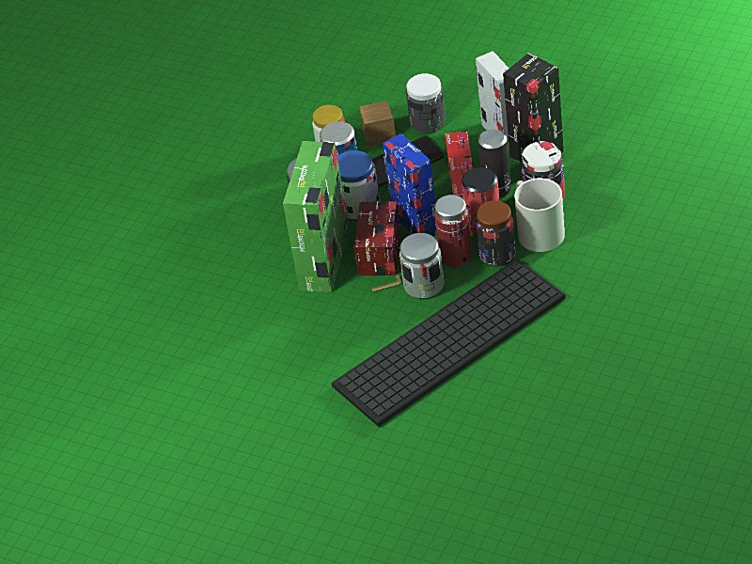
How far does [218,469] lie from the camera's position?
12.351 feet

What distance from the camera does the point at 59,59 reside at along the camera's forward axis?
15.068 feet

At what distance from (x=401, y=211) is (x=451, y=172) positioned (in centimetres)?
13.7

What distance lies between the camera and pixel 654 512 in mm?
3601

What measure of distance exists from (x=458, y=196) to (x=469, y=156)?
23.5cm

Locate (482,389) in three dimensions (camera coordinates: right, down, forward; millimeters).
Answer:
(185, 186, 3828)

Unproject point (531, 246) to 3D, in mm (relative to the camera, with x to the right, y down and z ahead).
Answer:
(285, -65, 4046)

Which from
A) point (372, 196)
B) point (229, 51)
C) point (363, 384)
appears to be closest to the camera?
point (363, 384)

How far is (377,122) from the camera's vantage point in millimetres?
4263

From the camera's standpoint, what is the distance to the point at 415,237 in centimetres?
396.2

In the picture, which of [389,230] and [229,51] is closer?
[389,230]

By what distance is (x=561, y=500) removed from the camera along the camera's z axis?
363.9 centimetres

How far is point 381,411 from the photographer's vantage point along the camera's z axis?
3.795 metres

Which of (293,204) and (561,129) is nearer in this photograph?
(293,204)

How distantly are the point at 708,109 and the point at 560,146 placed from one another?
30.5 centimetres

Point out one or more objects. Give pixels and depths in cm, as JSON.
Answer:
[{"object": "jar", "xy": [357, 180], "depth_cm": 408.9}]

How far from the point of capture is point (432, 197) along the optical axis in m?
4.042

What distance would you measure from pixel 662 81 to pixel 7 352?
1.377m
